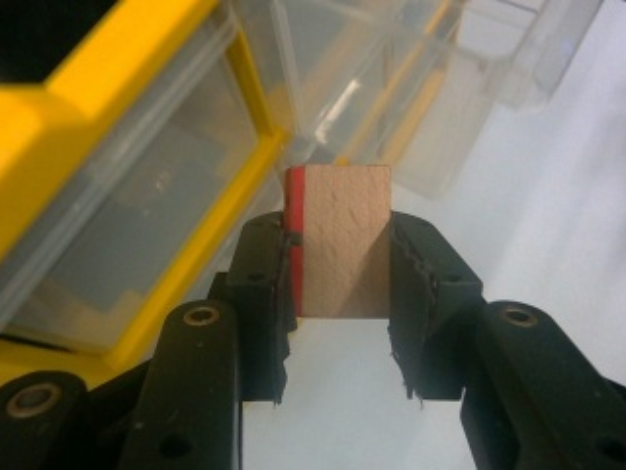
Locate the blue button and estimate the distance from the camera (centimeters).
I can't answer that: there isn't a blue button in the photo.

